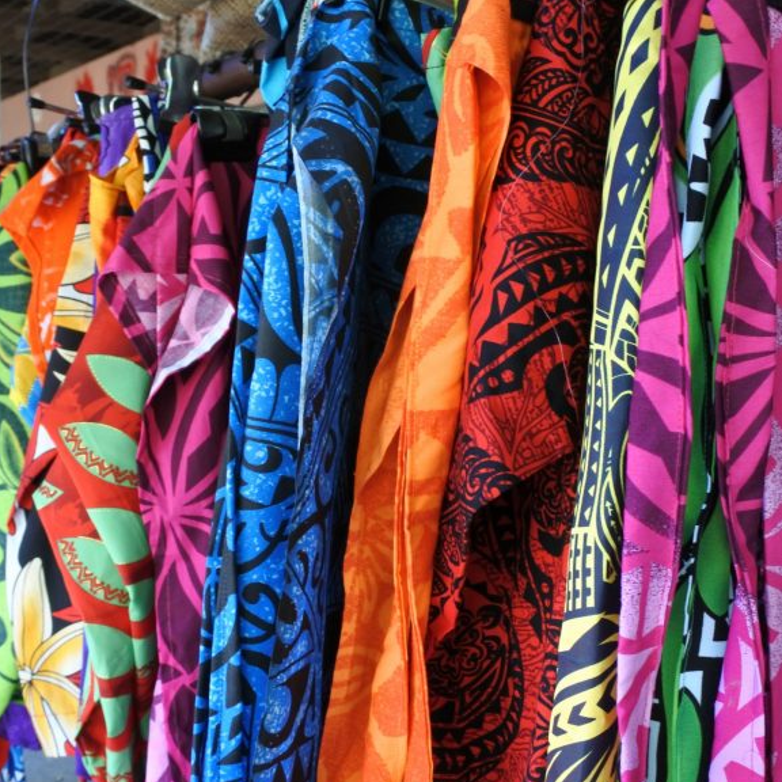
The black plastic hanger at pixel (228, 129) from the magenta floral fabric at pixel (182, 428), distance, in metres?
0.37
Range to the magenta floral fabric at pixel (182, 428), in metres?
1.53
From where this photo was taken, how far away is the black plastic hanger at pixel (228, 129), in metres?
1.60
